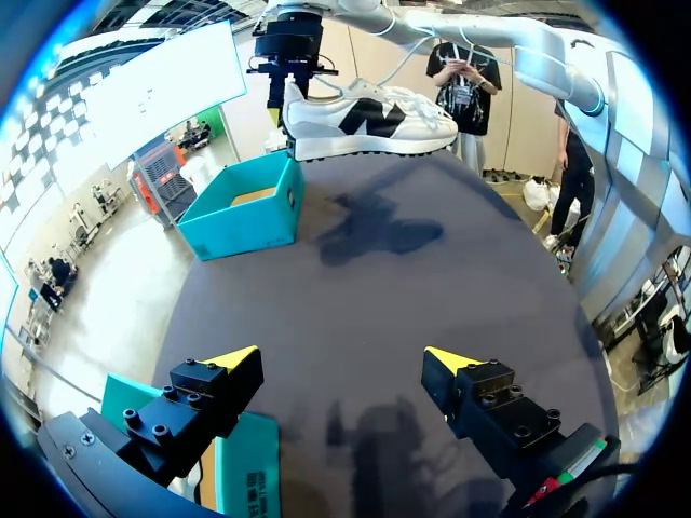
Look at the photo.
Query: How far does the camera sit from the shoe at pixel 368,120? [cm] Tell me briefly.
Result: Maybe 27 cm.
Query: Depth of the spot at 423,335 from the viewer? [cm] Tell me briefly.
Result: Somewhere near 35 cm.
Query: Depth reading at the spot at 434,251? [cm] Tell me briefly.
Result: Somewhere near 47 cm.
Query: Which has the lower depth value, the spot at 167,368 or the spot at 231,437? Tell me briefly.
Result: The spot at 231,437 sits closer.
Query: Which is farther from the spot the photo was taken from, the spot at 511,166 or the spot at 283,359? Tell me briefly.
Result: The spot at 511,166 sits farther back.
